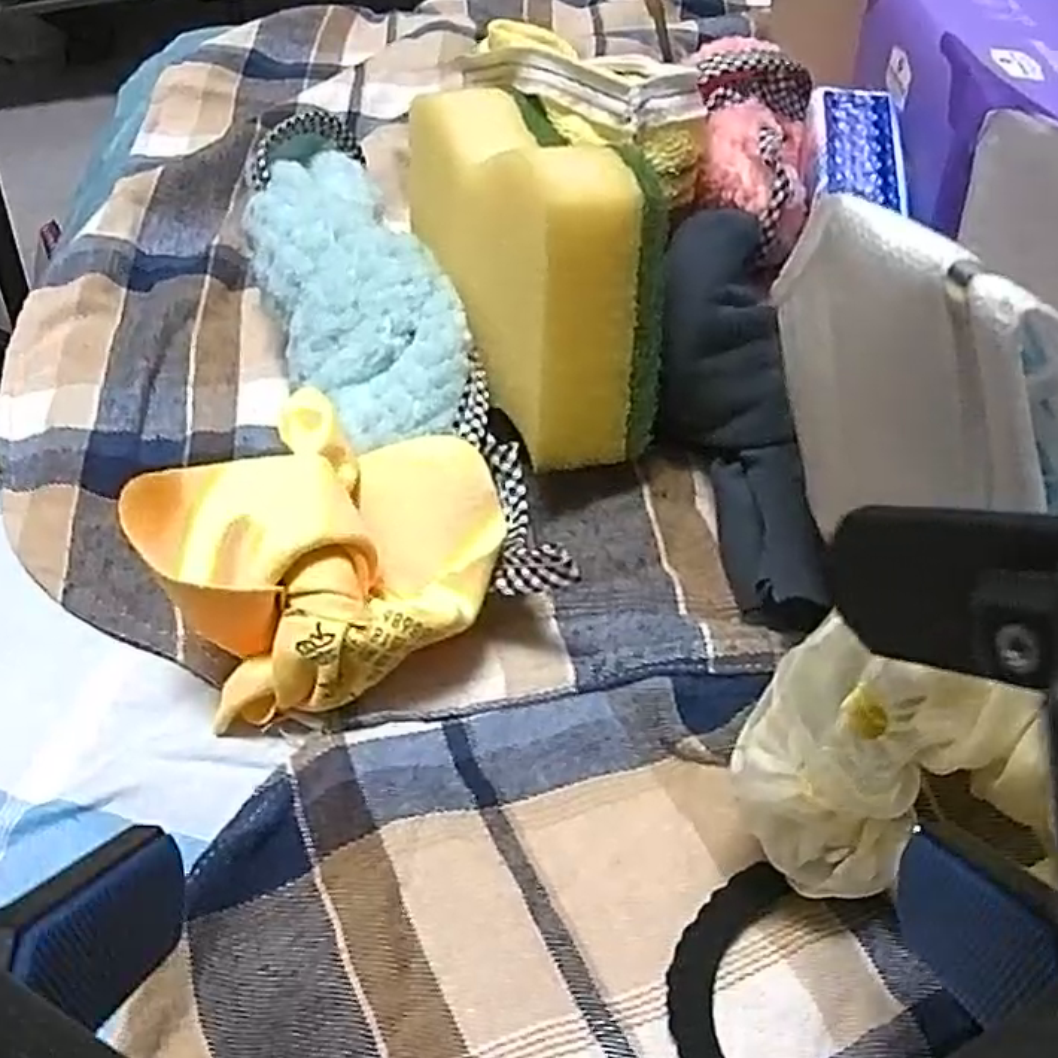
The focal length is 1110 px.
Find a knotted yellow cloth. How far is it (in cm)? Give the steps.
Location: (321, 564)
Edges: (181, 617), (485, 465)
Apparent size = √((485 - 181)² + (617 - 465)²) = 340 px
Physical size ≈ 6.9 cm
Distance from the camera = focal length × physical size / apparent size = 1110 × 6.9 / 340 = 22.5 cm
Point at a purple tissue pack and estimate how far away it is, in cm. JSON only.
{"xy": [958, 39], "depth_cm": 26.1}
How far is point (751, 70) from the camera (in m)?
0.296
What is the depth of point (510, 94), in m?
0.280
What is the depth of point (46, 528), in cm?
25.9
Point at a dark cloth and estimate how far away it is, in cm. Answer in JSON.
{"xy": [726, 395], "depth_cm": 25.8}
